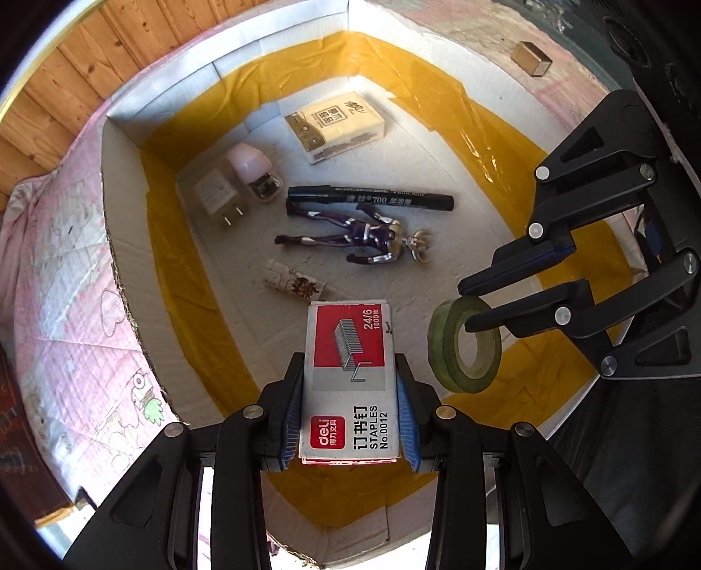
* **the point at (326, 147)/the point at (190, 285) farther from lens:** point at (326, 147)
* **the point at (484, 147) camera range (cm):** 16.7
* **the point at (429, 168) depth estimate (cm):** 23.3
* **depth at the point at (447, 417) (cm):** 7.4
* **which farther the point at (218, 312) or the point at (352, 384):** point at (218, 312)
